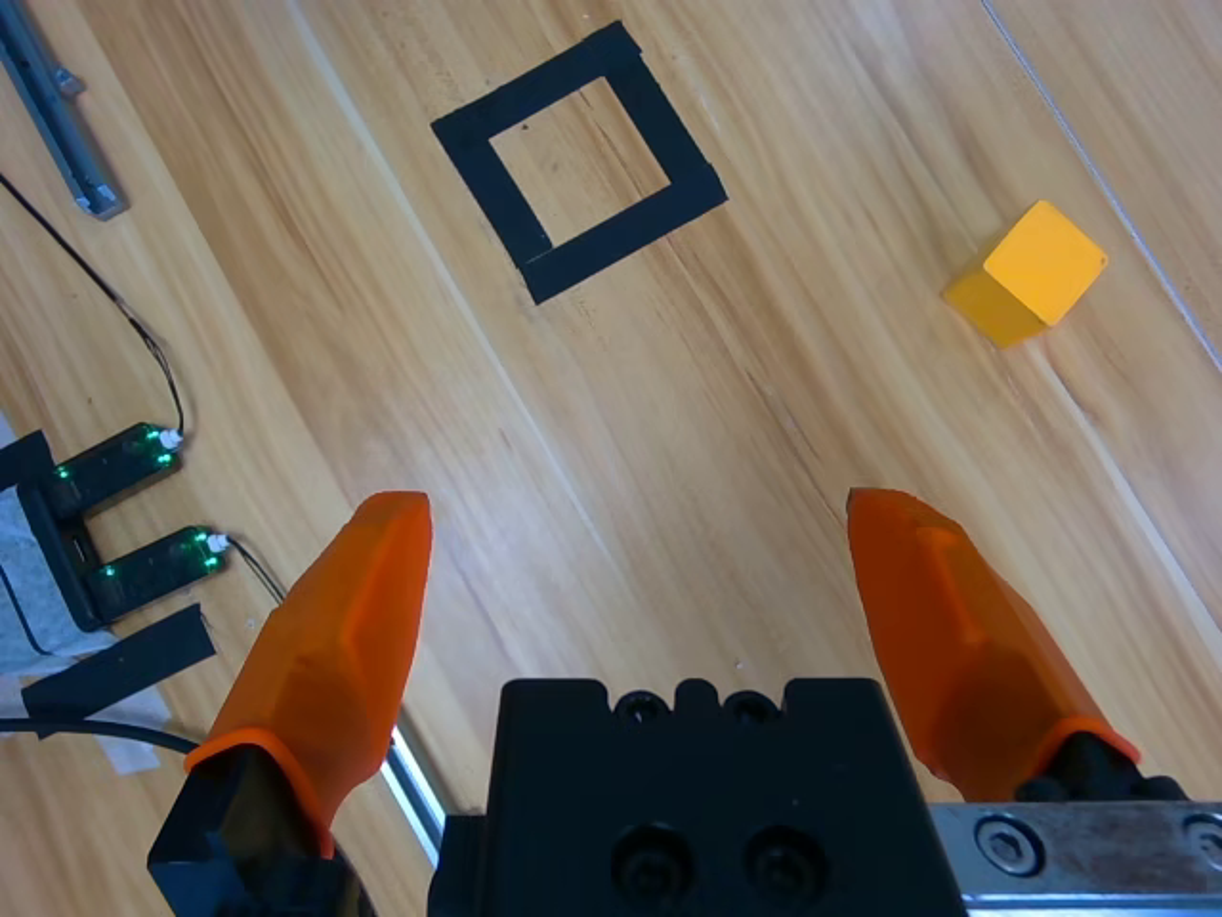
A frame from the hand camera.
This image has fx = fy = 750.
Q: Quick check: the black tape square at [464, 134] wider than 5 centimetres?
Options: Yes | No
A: Yes
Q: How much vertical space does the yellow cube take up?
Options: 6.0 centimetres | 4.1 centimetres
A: 4.1 centimetres
